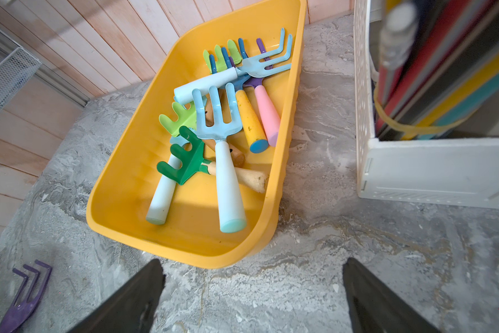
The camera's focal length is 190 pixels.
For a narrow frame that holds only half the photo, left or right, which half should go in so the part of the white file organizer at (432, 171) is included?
Right
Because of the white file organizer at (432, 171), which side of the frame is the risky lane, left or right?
Right
